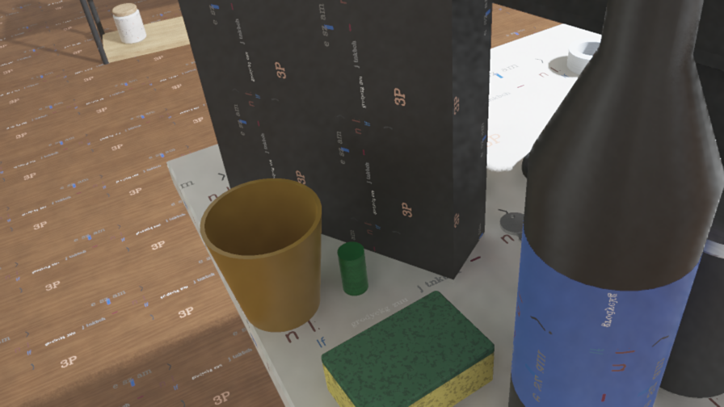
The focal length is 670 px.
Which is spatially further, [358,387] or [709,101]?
[709,101]

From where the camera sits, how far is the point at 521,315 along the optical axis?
1.077ft

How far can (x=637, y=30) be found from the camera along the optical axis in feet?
0.741

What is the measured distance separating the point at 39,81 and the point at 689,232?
2.226 m

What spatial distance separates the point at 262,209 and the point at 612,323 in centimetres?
26.3

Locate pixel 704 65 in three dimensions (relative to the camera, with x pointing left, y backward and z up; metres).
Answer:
(-0.254, -0.497, 0.102)

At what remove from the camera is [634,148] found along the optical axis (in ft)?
0.791

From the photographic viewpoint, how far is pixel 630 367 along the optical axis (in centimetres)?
30.4

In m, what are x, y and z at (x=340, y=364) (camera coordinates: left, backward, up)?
(0.013, -0.397, -0.095)

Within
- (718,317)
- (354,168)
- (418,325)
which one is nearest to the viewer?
(718,317)

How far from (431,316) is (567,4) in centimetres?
29.2

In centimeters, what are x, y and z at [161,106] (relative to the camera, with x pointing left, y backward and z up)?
(57.7, -192.7, 27.7)

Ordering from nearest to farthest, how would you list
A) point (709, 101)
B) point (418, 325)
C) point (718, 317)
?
point (718, 317), point (418, 325), point (709, 101)

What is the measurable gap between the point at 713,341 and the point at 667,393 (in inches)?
2.28

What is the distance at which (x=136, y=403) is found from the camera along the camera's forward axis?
45.40 inches

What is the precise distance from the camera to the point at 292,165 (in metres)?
0.505

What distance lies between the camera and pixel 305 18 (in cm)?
41.2

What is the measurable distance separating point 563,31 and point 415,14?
1.497 ft

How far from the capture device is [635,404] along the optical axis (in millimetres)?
327

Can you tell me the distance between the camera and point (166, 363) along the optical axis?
1213mm

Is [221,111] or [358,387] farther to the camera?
[221,111]

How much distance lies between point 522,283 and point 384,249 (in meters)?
0.199
